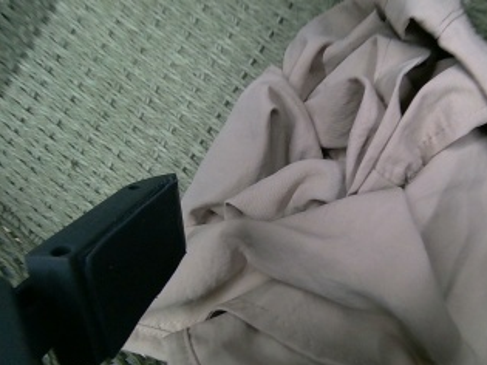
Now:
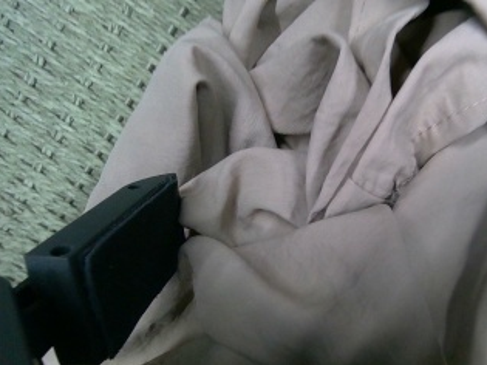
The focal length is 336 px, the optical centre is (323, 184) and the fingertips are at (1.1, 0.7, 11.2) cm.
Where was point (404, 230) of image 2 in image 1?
[411, 204]
